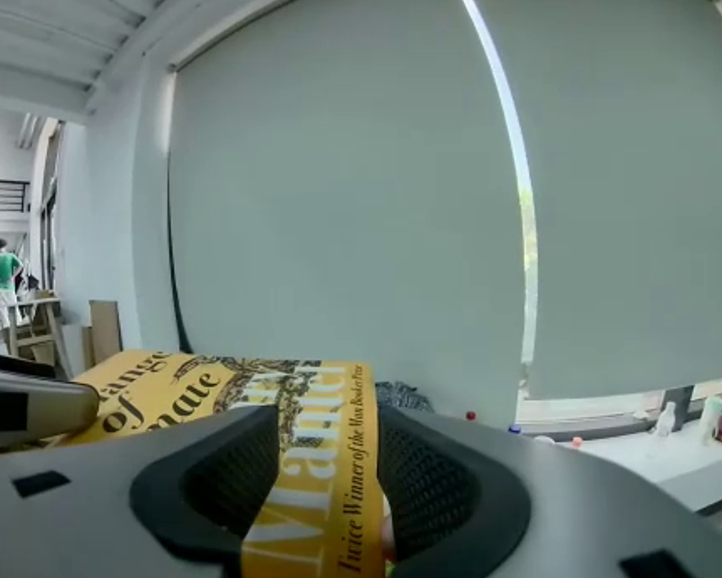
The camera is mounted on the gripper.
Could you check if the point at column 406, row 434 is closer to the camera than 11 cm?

Yes

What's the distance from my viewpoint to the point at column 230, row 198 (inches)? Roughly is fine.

That's 42 in.

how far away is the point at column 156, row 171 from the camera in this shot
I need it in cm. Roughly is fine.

114 cm or so.

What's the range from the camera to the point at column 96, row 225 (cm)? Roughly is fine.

The camera is 123 cm from the point at column 96, row 225.

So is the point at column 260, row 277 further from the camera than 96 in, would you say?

No

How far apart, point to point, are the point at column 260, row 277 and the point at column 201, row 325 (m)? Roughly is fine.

Around 0.55 m, point to point.

